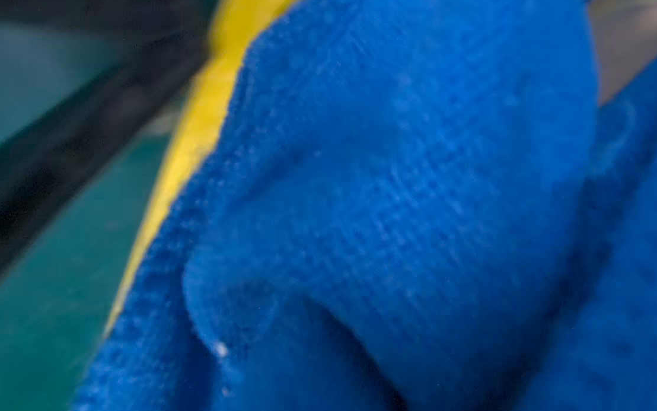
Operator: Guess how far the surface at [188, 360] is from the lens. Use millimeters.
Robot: Roughly 92 millimeters.
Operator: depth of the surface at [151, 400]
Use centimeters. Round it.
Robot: Somewhere near 9 centimeters.
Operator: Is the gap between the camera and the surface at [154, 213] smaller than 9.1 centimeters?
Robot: Nope.
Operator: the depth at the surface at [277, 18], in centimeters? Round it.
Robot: Depth: 9 centimeters.
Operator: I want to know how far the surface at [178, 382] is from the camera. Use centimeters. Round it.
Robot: Somewhere near 9 centimeters.
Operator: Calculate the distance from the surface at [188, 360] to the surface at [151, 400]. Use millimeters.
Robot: About 9 millimeters, straight-line.
